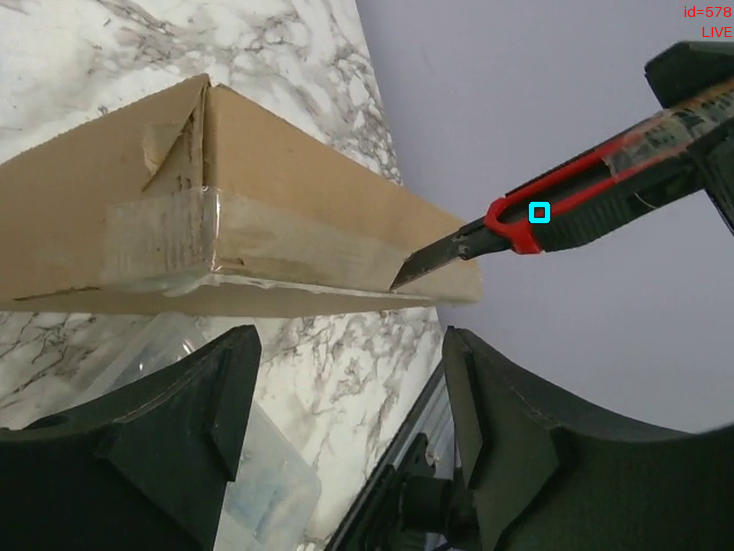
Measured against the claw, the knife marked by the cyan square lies right.
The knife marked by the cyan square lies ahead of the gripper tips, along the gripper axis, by 3.7 cm.
